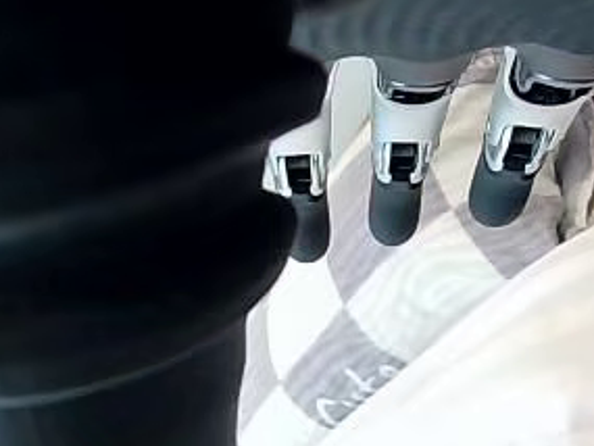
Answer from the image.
Input: What's the depth to point column 394, row 388 in centimetres?
Output: 46 centimeters or so.
Input: distance camera point column 259, row 176
[centimetres]
Output: It's roughly 7 centimeters from the lens.
Input: Are the camera and point column 536, row 269 separated by more than 16 centimeters?
Output: Yes.
Input: How much distance separates the camera from point column 522, row 121 in centimetres?
Output: That's 15 centimeters.
Input: Guess how far point column 403, row 274 is from the lens. [centimetres]
Output: I'd estimate 50 centimeters.
Input: In this image, which is closer: point column 57, row 105 or point column 451, row 3?
Output: Point column 57, row 105, it seems.
